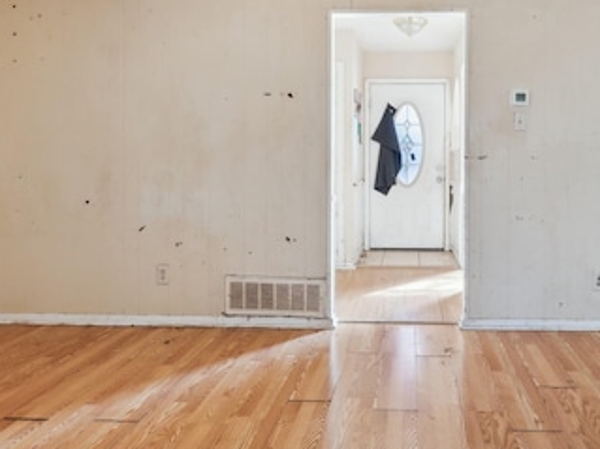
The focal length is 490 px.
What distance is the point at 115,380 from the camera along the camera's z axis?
2.72 metres

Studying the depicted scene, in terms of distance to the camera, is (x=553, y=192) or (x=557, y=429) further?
(x=553, y=192)

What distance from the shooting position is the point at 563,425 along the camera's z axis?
1.93 meters

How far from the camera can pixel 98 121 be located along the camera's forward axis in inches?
138

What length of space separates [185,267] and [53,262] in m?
0.89

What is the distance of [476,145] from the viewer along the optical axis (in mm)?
2969

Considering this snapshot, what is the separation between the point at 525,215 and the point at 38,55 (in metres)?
3.37

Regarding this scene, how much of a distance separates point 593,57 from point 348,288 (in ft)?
8.57

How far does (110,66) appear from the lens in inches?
136

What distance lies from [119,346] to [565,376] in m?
2.48

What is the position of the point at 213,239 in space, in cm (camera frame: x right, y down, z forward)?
(-52, 8, 344)

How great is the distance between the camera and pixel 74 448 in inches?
83.9

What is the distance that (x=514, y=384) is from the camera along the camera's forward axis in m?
2.32

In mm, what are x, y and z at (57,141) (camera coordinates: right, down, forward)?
(-1547, -578, 3576)

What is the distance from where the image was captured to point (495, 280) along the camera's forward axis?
302 cm

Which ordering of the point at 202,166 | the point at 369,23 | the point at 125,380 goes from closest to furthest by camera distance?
1. the point at 125,380
2. the point at 202,166
3. the point at 369,23

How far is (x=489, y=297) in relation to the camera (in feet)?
9.96

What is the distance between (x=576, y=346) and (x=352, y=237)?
2.65m

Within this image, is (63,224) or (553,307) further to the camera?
(63,224)

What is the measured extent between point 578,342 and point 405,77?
380 centimetres

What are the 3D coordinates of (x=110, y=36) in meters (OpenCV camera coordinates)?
(-1.21, -1.26, 3.42)

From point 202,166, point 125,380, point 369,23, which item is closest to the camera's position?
point 125,380

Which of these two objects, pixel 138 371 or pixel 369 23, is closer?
pixel 138 371
